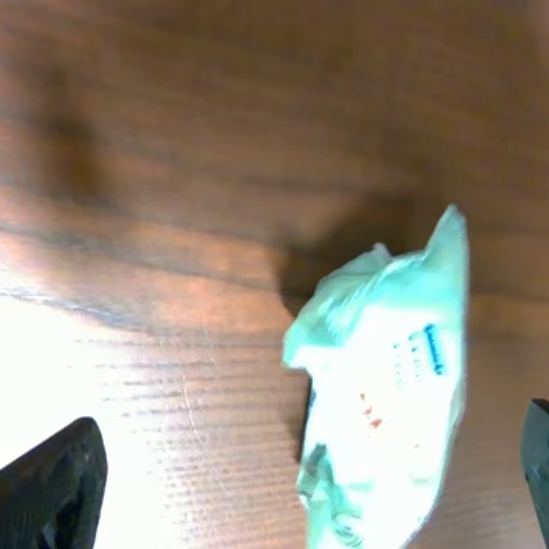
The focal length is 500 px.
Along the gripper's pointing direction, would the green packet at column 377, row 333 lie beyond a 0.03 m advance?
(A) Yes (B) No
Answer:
(A) Yes
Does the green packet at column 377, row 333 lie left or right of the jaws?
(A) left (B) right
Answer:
(B) right
